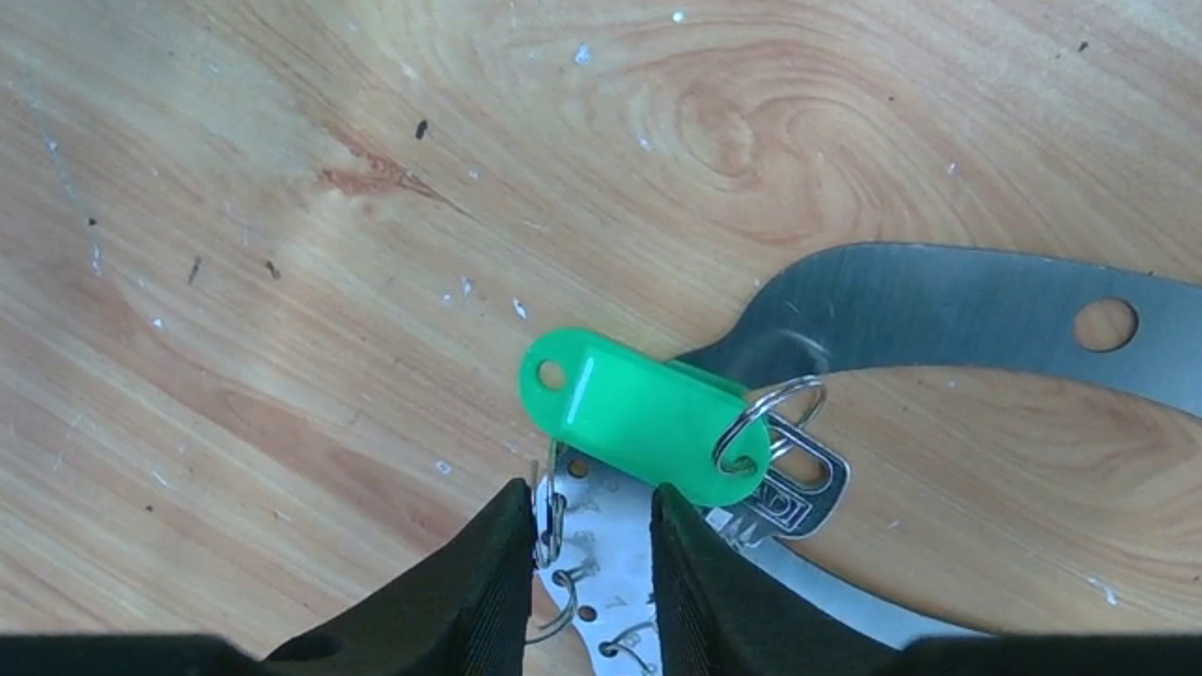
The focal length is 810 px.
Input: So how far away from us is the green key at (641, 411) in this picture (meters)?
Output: 0.145 meters
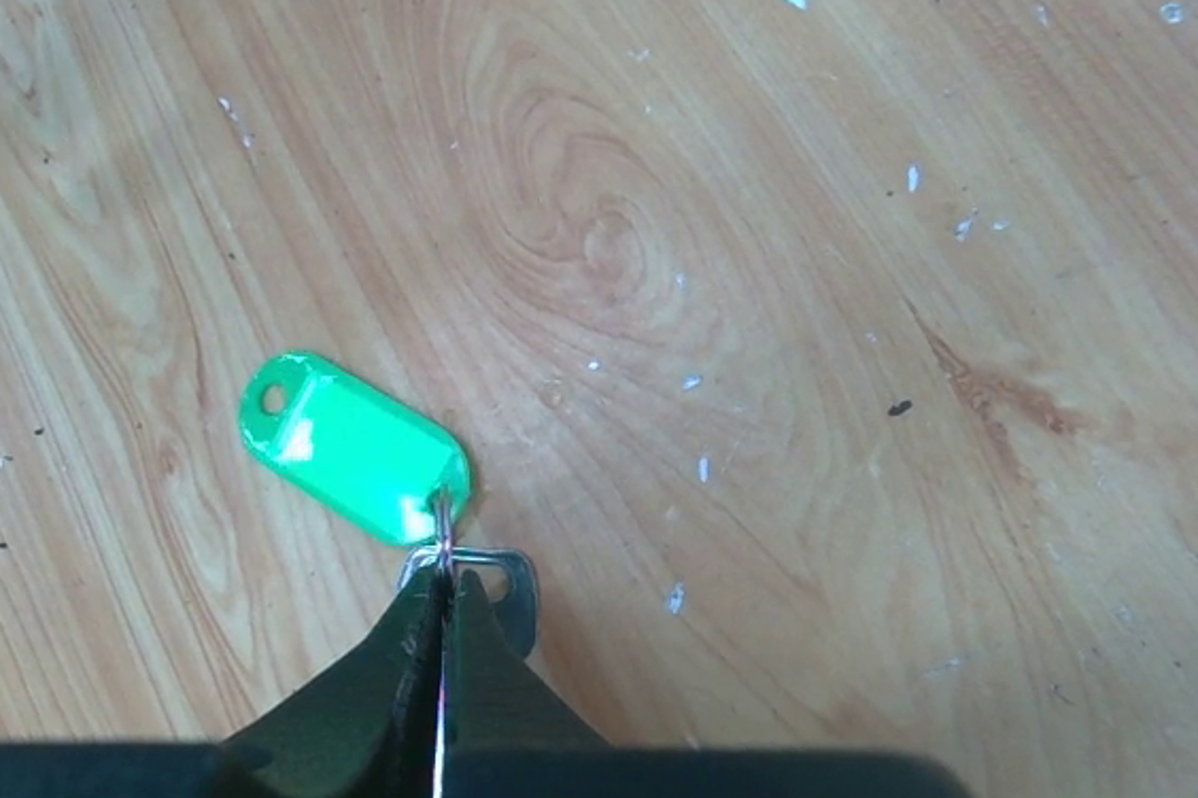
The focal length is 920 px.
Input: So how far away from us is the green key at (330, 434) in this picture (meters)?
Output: 0.161 meters
